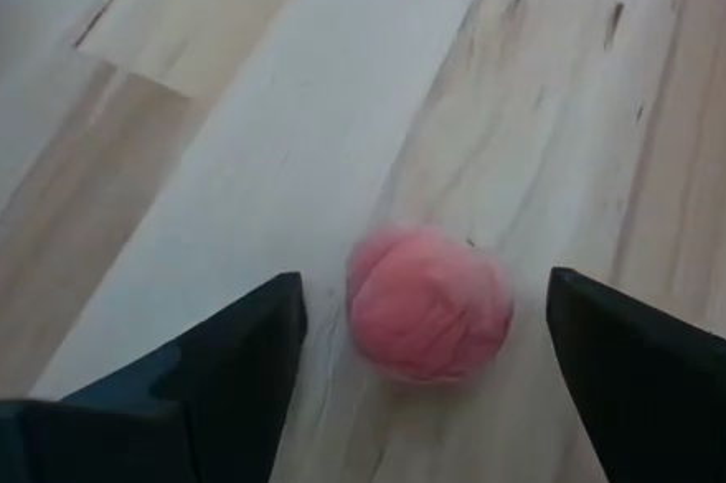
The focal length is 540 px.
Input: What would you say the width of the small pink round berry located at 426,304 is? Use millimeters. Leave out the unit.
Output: 30
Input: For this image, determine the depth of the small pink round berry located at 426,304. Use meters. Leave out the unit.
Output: 0.092
